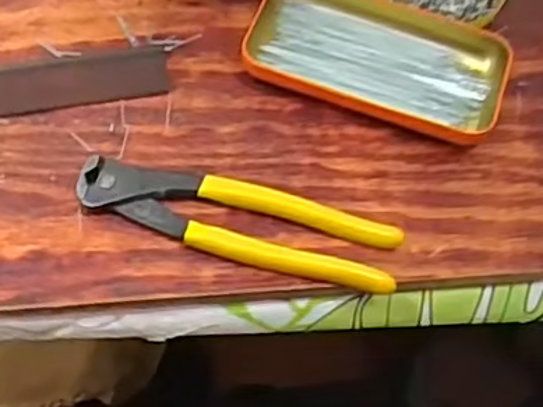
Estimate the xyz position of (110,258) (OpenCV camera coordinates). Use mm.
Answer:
(-82, 28, 403)

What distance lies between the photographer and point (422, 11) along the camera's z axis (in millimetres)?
495

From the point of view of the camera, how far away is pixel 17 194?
1.352 feet

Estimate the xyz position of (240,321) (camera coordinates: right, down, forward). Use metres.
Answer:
(-0.016, 0.063, 0.422)

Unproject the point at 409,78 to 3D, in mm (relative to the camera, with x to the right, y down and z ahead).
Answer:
(79, -72, 469)

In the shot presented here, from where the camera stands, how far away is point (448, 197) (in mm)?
440

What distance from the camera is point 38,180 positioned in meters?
0.418

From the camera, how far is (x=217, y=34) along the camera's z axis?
0.484m

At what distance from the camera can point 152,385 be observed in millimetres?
1096

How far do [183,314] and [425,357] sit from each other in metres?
0.781

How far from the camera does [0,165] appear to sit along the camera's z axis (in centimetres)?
42.1

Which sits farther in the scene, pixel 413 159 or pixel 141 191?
pixel 413 159

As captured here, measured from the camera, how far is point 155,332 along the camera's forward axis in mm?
416

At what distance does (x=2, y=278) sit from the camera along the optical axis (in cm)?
38.8

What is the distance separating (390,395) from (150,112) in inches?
30.96

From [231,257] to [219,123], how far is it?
0.277ft

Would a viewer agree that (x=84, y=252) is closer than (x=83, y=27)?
Yes

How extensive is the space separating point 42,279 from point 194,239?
7.9 cm

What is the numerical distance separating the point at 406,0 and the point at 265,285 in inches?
8.40

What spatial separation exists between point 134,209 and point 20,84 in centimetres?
10.8
